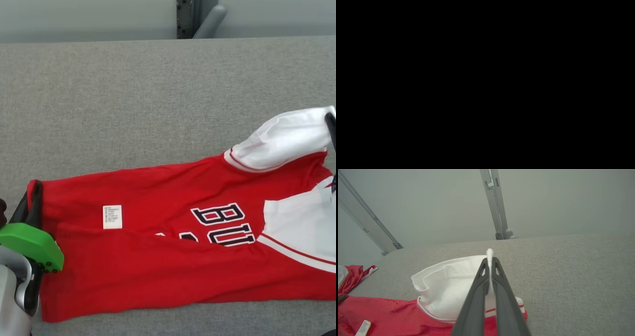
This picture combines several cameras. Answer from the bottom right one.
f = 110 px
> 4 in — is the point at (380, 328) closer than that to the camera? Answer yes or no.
No
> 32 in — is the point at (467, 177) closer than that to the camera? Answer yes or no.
Yes
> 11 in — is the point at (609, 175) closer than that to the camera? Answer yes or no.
No
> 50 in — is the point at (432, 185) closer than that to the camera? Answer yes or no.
Yes
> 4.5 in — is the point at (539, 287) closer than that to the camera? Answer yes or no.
No
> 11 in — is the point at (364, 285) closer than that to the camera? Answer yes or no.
No
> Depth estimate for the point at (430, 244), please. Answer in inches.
36.7 in
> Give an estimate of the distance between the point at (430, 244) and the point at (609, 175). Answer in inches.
42.5 in
